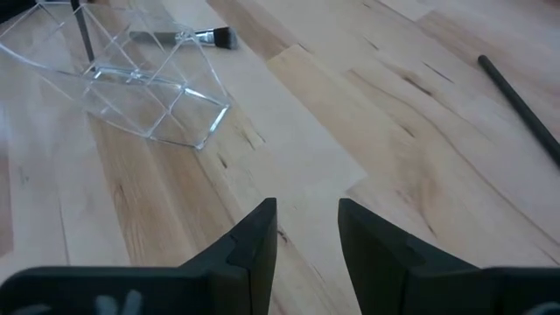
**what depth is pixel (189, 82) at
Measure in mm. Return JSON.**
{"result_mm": 276}

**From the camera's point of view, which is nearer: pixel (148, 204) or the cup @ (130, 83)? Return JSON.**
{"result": "pixel (148, 204)"}

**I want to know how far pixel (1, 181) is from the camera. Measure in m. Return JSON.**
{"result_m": 0.27}

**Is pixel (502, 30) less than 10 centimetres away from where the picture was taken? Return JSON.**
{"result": false}

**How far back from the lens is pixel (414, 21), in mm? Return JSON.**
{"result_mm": 253}

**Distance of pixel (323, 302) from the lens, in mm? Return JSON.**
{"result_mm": 165}

